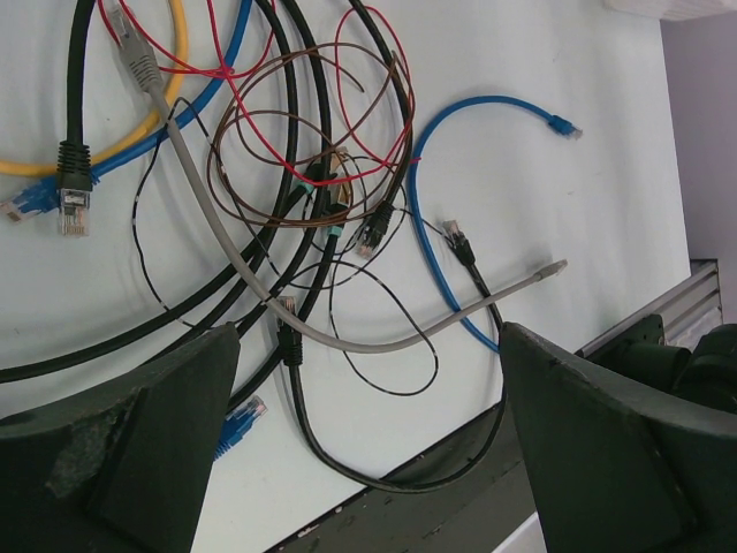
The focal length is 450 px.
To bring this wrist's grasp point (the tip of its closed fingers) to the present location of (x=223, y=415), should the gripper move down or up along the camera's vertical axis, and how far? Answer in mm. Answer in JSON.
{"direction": "down", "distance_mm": 23}

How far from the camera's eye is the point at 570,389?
0.313ft

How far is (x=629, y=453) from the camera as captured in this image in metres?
0.07

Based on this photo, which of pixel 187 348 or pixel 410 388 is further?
pixel 410 388

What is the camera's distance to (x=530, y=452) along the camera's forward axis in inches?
4.74

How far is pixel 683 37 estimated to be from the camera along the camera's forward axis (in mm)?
628

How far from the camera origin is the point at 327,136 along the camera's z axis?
28.6cm

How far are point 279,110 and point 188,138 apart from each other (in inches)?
2.44

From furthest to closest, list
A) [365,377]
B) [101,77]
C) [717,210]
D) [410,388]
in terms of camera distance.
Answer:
[717,210] > [410,388] > [365,377] > [101,77]

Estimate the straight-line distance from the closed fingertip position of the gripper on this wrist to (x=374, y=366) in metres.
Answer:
0.18

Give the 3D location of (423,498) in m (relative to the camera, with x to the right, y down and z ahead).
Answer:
(0.040, 0.171, 0.350)

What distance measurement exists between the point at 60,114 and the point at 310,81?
5.75 inches

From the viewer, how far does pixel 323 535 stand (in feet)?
0.99

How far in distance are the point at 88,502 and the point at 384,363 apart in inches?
10.60

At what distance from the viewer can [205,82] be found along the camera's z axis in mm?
259

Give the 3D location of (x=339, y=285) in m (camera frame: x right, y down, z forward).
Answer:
(-0.023, 0.004, 0.311)

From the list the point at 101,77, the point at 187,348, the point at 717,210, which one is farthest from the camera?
the point at 717,210

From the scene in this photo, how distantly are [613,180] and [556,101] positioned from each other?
0.419ft

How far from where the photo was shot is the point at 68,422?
0.07 m

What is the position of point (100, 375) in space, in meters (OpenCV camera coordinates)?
(-0.140, 0.049, 0.231)

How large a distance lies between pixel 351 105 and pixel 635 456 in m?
0.29

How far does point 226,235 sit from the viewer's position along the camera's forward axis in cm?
23.9

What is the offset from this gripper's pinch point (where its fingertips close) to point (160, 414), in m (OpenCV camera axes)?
(-0.043, 0.011, -0.055)

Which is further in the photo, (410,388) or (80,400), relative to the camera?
(410,388)

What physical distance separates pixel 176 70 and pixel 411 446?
0.980 ft

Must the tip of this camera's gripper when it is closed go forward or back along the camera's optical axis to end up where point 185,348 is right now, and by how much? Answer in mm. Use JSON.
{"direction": "back", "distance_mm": 33}

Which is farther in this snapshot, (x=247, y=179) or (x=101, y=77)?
(x=247, y=179)
